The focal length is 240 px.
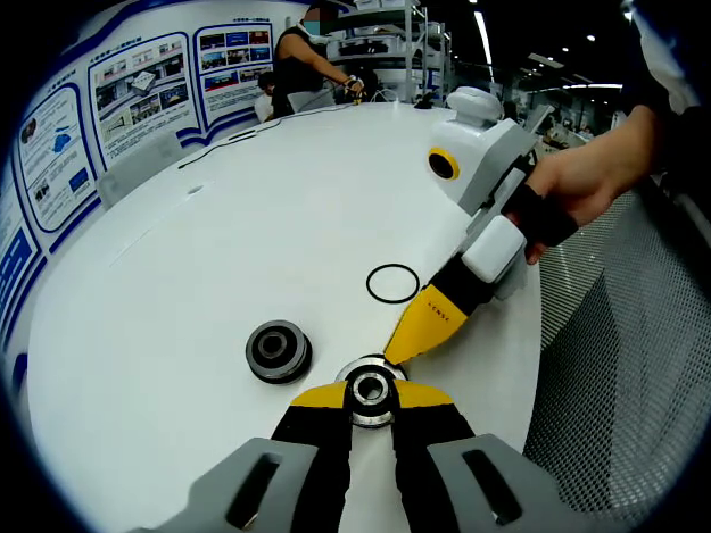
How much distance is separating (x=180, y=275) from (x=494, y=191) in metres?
0.31

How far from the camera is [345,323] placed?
173 millimetres

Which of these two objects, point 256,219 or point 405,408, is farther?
point 256,219

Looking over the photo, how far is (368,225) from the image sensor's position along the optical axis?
262 mm

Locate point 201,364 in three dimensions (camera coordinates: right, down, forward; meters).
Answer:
(-0.120, 0.075, 0.148)

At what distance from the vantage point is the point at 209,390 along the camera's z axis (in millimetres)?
133

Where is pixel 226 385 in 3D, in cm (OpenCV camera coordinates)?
(-9.1, 8.3, 13.6)

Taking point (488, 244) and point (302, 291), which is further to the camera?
point (302, 291)

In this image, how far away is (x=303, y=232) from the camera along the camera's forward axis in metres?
0.26

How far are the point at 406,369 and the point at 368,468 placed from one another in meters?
0.07

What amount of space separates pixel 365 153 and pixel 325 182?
15.7 cm

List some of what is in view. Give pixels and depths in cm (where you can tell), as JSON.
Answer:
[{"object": "loose rubber ring", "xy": [369, 284]}, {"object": "small metal wheel", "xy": [370, 391], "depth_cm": 12.4}]

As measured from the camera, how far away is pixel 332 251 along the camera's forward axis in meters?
0.23

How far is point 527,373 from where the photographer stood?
126 millimetres

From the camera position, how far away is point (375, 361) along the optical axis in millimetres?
131

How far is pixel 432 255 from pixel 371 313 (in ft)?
0.29

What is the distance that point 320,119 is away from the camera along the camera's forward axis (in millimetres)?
891

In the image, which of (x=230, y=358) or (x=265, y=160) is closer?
(x=230, y=358)
